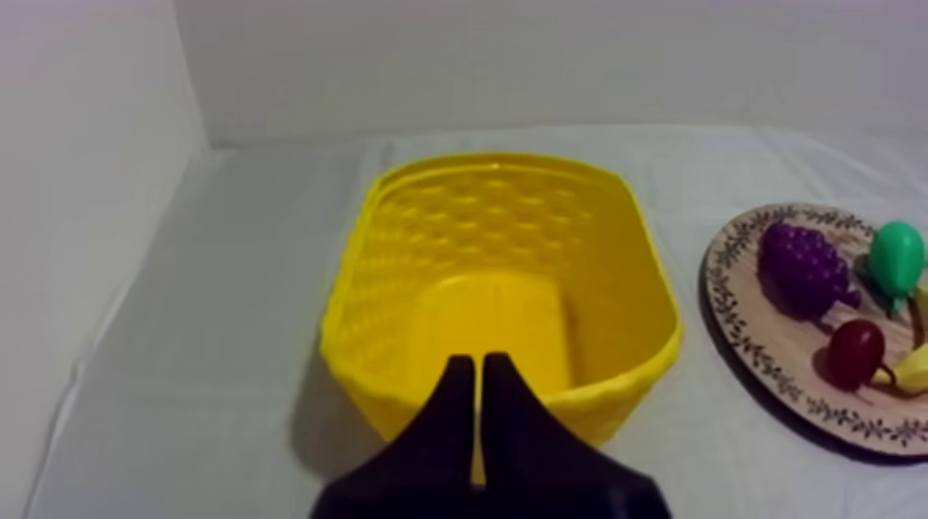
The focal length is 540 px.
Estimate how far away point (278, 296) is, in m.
0.462
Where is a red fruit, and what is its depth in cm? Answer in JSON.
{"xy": [855, 352], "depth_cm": 32.8}
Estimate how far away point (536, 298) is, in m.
0.449
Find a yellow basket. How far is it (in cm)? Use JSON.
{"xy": [500, 261], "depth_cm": 46.7}
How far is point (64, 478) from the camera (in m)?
0.309
